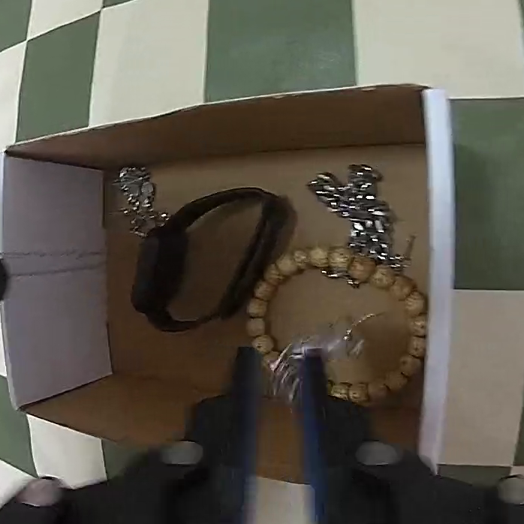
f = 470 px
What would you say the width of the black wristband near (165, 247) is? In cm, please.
4.7
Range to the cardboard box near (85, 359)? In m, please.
0.215
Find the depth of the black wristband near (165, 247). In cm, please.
19.0
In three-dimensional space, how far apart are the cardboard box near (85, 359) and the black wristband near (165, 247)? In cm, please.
8.0
